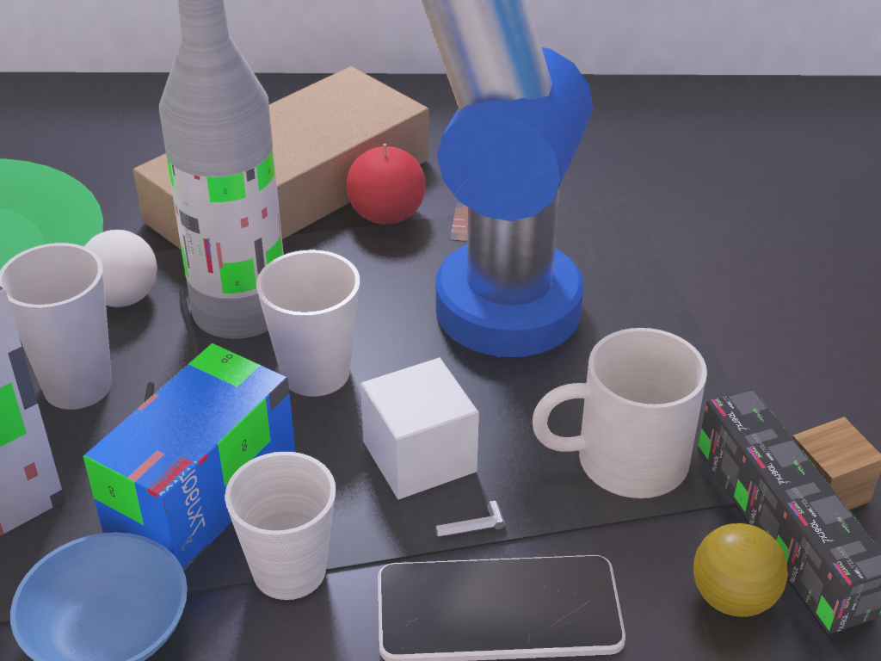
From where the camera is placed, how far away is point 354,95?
1165 mm

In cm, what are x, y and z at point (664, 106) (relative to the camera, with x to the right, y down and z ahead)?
(21.8, -21.8, 126.2)

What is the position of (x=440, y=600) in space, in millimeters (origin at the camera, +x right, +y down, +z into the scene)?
(0, 168, 806)

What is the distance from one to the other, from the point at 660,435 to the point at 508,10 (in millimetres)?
292

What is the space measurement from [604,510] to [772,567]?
131 mm

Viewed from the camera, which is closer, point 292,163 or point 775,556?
point 775,556

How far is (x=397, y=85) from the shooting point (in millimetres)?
1289

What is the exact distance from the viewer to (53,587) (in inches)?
31.63

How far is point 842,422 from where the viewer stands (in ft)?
2.866

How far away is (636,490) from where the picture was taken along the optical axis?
873mm

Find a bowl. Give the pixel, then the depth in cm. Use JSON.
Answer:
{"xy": [100, 600], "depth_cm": 80.7}

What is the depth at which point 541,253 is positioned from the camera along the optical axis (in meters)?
0.953

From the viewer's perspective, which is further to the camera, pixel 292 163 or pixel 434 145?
pixel 434 145

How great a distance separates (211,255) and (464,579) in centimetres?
30.8

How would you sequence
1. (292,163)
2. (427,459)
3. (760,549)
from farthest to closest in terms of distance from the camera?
(292,163) → (427,459) → (760,549)

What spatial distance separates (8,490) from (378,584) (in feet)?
0.811

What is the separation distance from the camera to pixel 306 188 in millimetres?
1085

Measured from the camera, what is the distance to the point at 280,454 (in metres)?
0.805

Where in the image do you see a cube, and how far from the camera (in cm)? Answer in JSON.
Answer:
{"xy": [842, 460], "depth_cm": 84.7}
